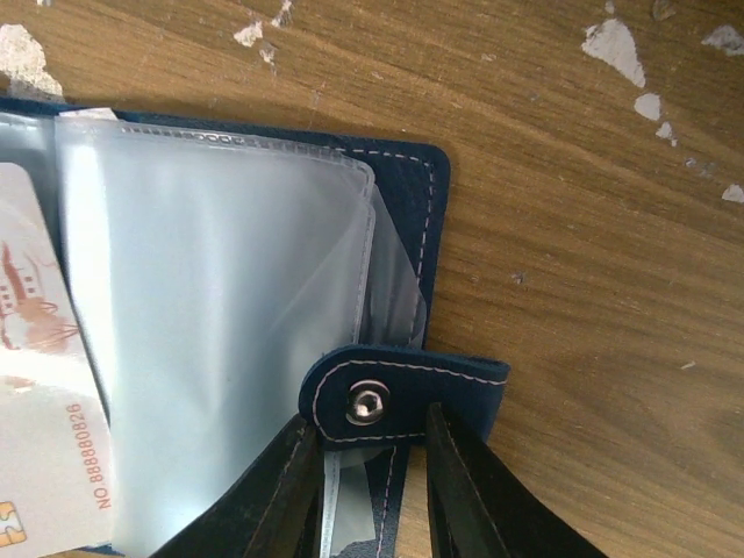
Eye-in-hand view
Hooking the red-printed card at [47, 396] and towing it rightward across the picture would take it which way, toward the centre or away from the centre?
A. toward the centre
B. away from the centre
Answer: A
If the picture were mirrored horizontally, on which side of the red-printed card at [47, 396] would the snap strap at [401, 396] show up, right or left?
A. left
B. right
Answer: A
